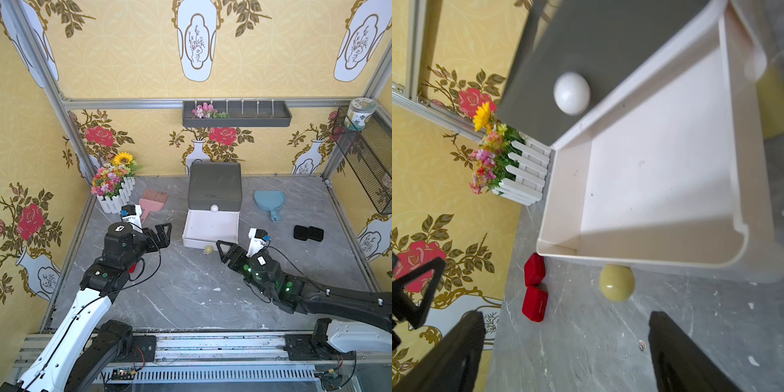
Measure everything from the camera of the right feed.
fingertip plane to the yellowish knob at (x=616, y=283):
6.4 centimeters.
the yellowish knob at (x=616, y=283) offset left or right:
4.2 centimeters to the right.
